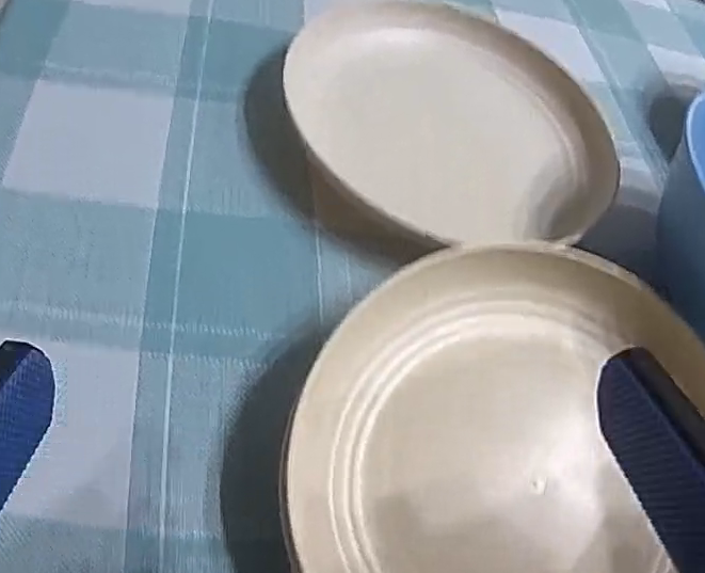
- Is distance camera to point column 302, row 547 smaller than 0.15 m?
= no
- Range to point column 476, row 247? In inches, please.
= 12.6
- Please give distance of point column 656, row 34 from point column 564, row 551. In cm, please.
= 56.0
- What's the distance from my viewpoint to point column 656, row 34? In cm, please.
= 60.8
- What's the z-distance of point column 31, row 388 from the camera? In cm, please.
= 10.1
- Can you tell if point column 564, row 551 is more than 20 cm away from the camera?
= yes
